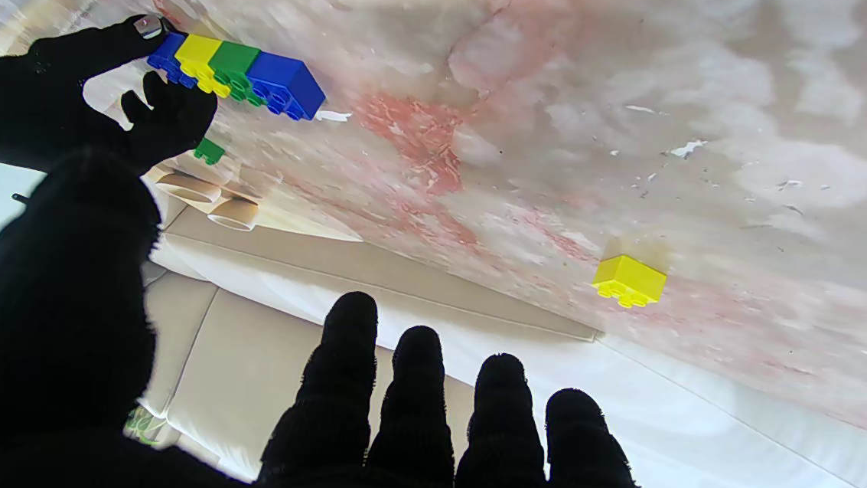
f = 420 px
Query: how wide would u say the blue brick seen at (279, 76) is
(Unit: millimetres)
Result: About 43 mm
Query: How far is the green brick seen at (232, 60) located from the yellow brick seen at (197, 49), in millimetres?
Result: About 31 mm
